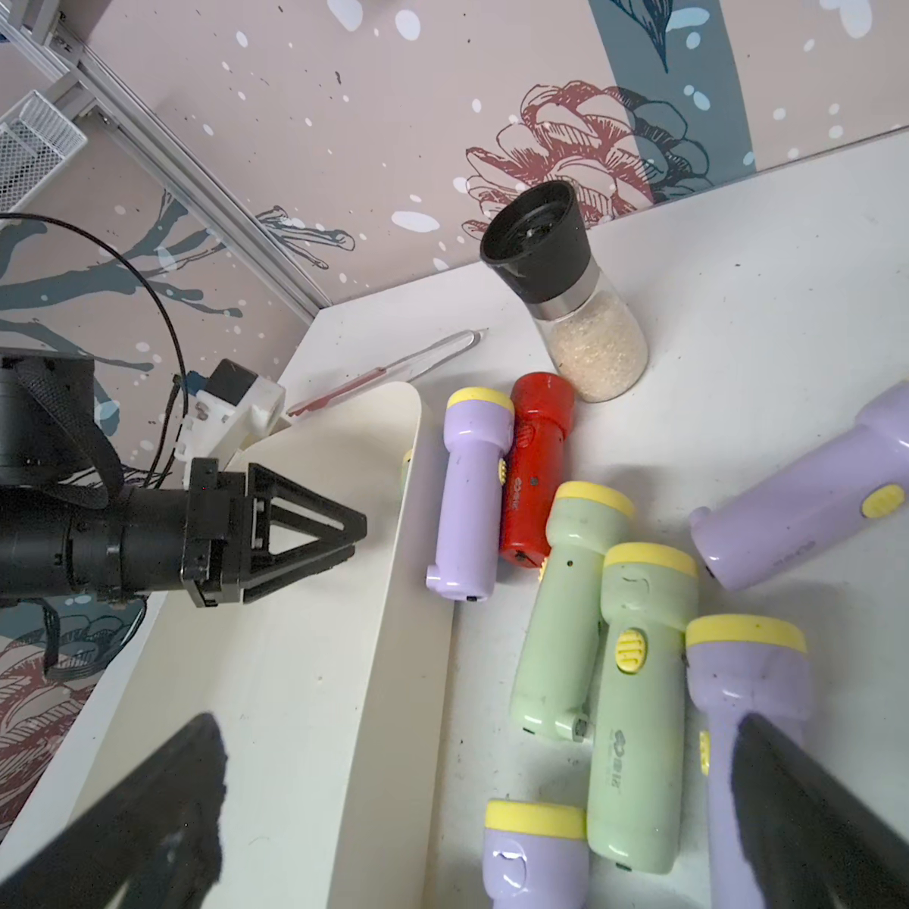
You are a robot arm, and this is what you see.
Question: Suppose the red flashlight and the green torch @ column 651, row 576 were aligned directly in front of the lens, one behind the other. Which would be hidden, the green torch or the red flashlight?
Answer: the red flashlight

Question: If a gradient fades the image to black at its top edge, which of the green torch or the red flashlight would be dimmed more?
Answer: the red flashlight

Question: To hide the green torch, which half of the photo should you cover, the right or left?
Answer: right

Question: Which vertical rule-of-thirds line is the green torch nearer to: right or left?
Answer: right

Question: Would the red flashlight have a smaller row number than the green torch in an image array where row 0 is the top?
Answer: yes

